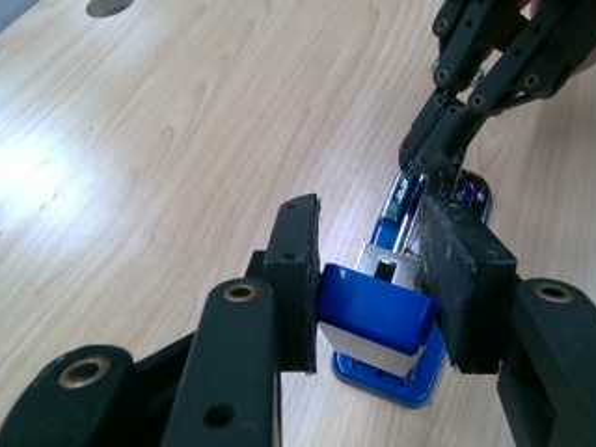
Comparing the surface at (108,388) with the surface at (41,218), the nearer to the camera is the surface at (108,388).
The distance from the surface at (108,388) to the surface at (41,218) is 26.9 cm.
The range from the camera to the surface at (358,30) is 33.5 cm.
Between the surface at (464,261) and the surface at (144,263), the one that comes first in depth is the surface at (464,261).
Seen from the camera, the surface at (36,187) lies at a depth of 30.0 cm.
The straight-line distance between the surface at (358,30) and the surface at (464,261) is 31.1 cm.
